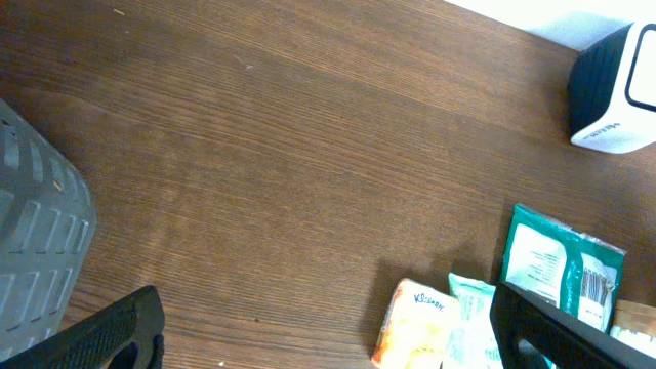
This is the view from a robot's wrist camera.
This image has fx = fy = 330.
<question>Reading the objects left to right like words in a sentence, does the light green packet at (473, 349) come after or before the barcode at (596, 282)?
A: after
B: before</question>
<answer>B</answer>
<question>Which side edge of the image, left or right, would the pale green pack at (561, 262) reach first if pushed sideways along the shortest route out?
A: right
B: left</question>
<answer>A</answer>
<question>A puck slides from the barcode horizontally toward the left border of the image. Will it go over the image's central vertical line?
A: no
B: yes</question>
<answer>B</answer>
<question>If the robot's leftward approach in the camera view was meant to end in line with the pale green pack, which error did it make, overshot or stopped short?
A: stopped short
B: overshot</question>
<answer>B</answer>
